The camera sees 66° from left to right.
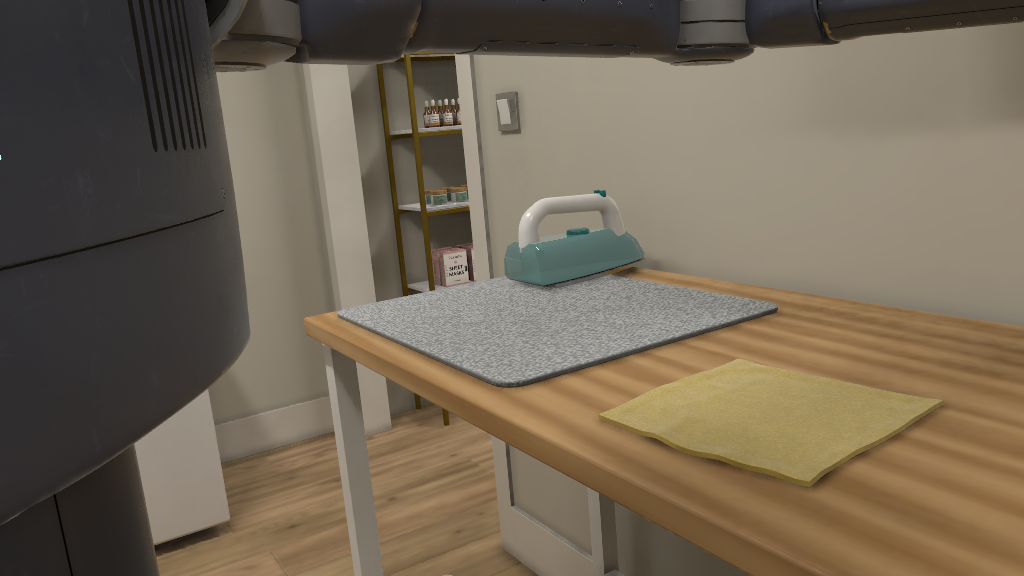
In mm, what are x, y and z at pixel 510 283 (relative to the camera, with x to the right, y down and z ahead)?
(-3, -8, 1395)

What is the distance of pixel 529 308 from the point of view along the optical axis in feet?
3.914

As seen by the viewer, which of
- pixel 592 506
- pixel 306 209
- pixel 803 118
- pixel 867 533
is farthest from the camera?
pixel 306 209

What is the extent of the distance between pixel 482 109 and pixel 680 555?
1.104 m

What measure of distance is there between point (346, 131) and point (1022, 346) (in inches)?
97.54

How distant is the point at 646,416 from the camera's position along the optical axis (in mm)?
738

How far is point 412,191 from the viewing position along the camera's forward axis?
10.795ft

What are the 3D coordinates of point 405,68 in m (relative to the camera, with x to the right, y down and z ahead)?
(-0.394, -0.811, 2.912)

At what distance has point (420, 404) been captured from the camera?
3402mm

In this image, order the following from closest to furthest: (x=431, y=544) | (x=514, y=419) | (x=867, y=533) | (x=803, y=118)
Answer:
(x=867, y=533) < (x=514, y=419) < (x=803, y=118) < (x=431, y=544)

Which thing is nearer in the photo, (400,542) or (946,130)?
(946,130)

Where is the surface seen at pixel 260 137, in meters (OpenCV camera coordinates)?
(-0.936, -0.560, 2.931)

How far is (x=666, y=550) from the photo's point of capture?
5.305 ft

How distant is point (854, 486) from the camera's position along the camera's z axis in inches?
22.79

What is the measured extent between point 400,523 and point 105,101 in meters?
2.304

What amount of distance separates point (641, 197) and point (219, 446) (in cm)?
215.2

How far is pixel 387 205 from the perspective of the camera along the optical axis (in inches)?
127.48

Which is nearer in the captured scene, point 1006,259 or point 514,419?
point 514,419

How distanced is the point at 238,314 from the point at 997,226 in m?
0.934

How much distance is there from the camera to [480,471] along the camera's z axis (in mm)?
2733

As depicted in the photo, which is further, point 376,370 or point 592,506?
point 592,506

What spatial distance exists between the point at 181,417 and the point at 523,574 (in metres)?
1.096

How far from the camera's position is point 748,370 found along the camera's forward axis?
83.7cm
